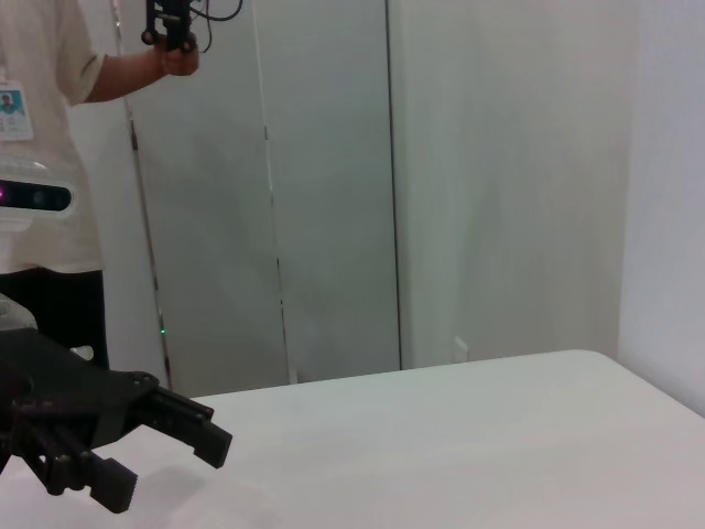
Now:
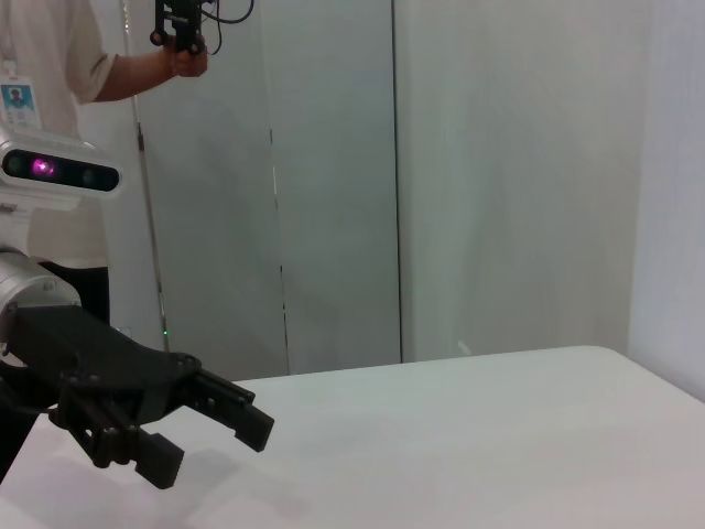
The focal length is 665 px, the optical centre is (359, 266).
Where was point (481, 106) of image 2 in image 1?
[474, 103]
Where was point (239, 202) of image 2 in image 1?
[235, 200]
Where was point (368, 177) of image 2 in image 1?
[364, 174]
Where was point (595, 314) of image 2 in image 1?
[586, 315]
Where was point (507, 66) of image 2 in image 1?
[498, 64]
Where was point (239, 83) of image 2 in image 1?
[233, 80]
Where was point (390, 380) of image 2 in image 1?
[372, 390]
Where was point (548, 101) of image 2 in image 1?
[538, 100]
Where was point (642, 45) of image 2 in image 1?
[631, 44]
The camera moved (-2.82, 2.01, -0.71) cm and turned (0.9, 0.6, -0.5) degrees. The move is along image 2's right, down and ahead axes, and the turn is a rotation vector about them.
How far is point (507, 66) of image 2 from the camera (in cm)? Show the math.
Match in image 1: (498, 64)
Lens distortion: small
Without the rotation = (498, 64) rotated by (-0.9, -0.6, 0.5) degrees = (492, 77)
Shift in x = 492 − 507 = -15 px
Pixels from centre = 492 − 359 = 133 px
Depth = (focal length × move right − pixels from centre × move ahead) ÷ shift = (665 × (-2.82) − 133 × (-0.71)) ÷ (-15) = (-1875.3 − (-94.43)) ÷ (-15) = -1780.87 ÷ (-15) = 118.7 cm
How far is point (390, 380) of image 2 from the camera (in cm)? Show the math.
Match in image 1: (372, 390)
Lens distortion: small
Without the rotation = (372, 390) rotated by (-0.9, -0.6, 0.5) degrees = (364, 401)
Shift in x = 364 − 390 = -26 px
Pixels from centre = 364 − 359 = 5 px
Depth = (focal length × move right − pixels from centre × move ahead) ÷ shift = (665 × (-2.82) − 5 × (-0.71)) ÷ (-26) = (-1875.3 − (-3.55)) ÷ (-26) = -1871.75 ÷ (-26) = 72.0 cm
